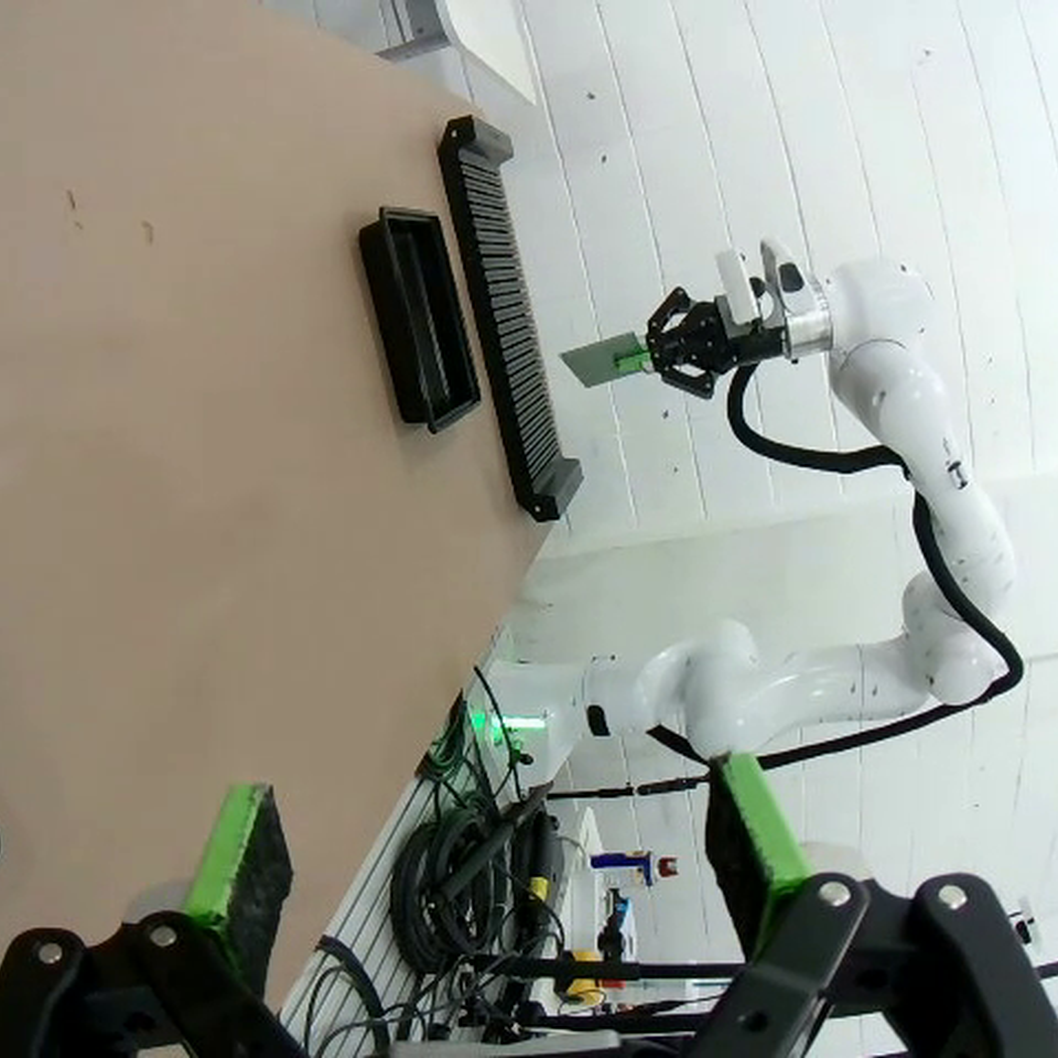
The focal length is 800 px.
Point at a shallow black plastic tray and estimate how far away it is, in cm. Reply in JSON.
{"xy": [411, 325], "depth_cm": 61.0}
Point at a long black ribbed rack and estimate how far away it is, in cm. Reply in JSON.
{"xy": [472, 148], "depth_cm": 83.2}
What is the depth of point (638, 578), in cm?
217.1
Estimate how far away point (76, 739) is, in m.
0.284
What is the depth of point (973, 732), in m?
2.087
